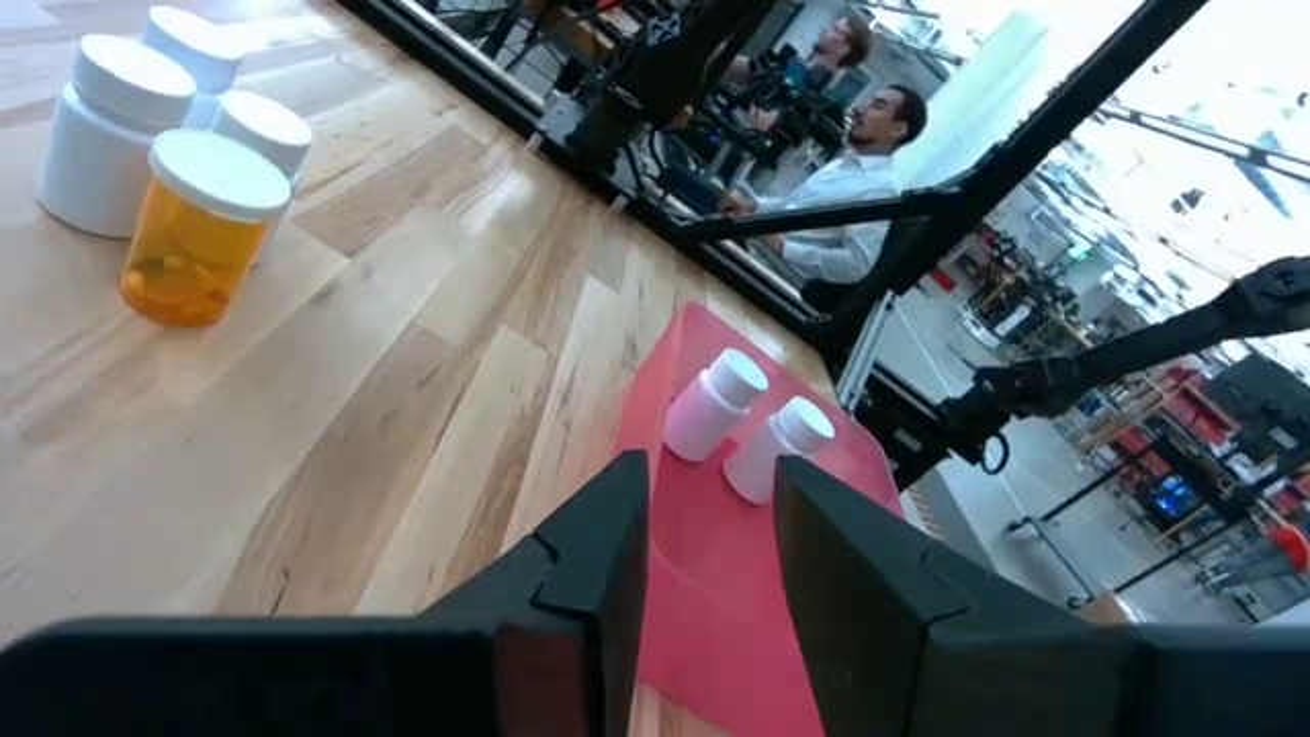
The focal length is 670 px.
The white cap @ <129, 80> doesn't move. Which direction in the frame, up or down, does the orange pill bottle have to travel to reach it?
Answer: up
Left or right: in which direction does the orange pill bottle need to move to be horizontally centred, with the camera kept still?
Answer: right
